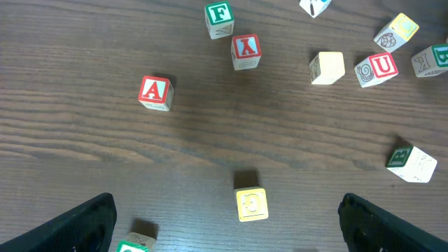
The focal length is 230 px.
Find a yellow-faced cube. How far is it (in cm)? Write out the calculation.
Position in the image: (249, 196)
Edge pixels: (249, 188), (254, 220)
Apparent size = √((254 - 249)² + (220 - 188)²) = 32 px
Physical size ≈ 3.2 cm
Distance from the camera = focal length · physical size / apparent size = 230 · 3.2 / 32 = 23.0 cm
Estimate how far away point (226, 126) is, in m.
0.28
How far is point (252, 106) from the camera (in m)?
0.28
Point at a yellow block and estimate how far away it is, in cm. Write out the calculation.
Position in the image: (403, 25)
Edge pixels: (395, 18), (413, 34)
Apparent size = √((413 - 395)² + (34 - 18)²) = 24 px
Physical size ≈ 3.0 cm
Distance from the camera = focal length · physical size / apparent size = 230 · 3.0 / 24 = 28.8 cm
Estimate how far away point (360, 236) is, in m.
0.08
